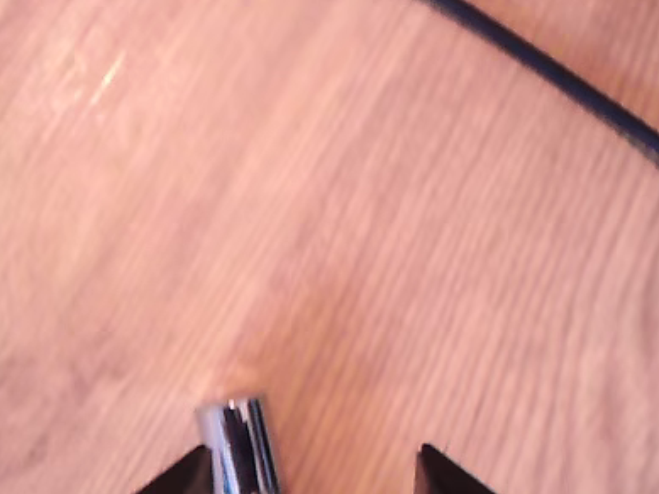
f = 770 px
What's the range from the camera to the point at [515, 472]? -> 19.4 cm, roughly.
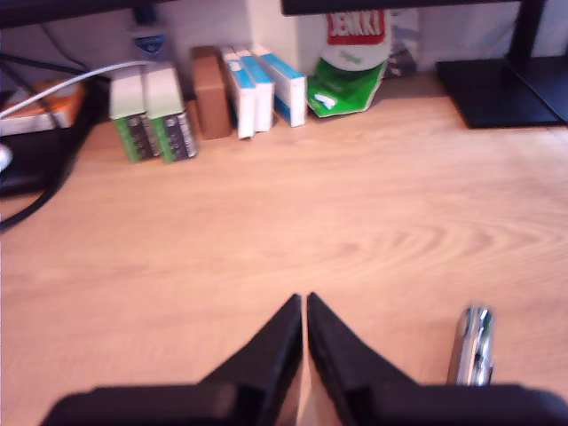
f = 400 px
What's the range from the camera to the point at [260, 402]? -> 6.9 cm, roughly.
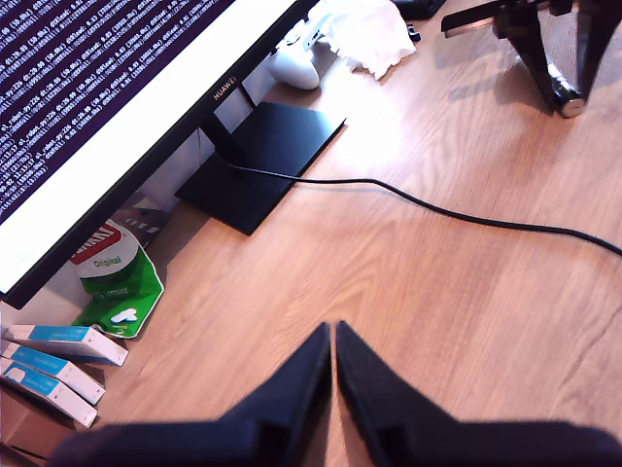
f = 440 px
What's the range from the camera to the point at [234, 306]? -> 42.4 cm, roughly.
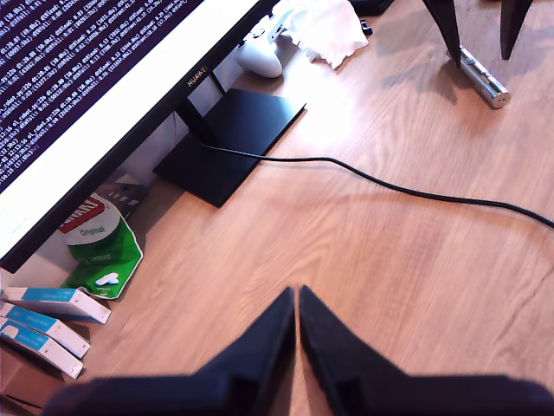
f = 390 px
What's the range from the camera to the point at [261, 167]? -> 48.9 cm, roughly.
